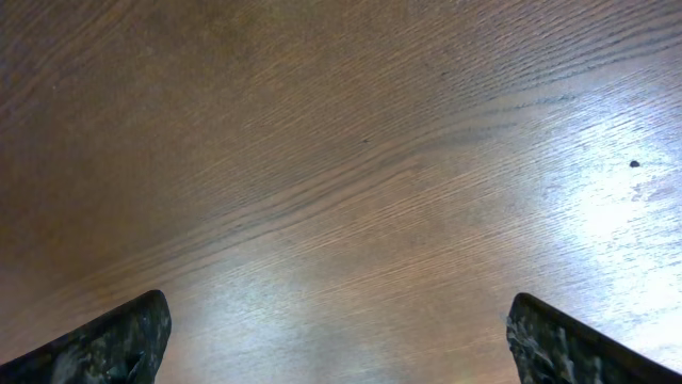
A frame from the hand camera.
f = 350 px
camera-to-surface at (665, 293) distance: 260 mm
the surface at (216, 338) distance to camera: 349 mm
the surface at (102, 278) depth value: 328 mm
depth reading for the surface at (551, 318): 78 mm
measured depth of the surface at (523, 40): 194 mm
